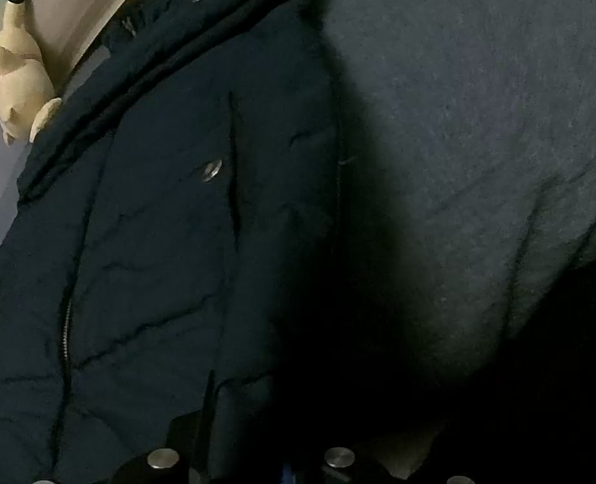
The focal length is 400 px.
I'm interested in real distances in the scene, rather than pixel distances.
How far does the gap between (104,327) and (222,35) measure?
209 millimetres

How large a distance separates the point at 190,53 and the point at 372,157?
0.567 feet

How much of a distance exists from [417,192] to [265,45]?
137mm

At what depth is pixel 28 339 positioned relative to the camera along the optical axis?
20.9cm

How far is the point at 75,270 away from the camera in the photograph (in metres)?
0.219

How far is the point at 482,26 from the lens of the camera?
17.1 cm

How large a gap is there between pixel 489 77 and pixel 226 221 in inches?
5.40

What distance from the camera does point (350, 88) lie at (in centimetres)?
20.2

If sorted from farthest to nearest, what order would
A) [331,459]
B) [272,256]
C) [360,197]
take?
[360,197] → [272,256] → [331,459]

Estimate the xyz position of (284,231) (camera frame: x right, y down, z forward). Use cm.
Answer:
(-0.4, -0.3, 12.3)

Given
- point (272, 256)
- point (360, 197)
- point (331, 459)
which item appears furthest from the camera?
point (360, 197)

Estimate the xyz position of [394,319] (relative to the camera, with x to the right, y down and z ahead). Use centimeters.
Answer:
(3.4, 2.6, 13.6)

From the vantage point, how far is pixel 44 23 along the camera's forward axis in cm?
67.5

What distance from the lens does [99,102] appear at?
11.21 inches

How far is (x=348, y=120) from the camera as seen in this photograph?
0.628 feet

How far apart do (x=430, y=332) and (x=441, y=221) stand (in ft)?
0.135

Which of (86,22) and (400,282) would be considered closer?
(400,282)

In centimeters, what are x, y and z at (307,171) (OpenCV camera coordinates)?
(0.4, -2.6, 14.4)

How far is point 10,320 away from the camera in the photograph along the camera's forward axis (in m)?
0.230

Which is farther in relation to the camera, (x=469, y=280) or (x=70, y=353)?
(x=70, y=353)

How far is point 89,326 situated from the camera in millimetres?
188

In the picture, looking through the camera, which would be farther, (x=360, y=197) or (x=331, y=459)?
(x=360, y=197)
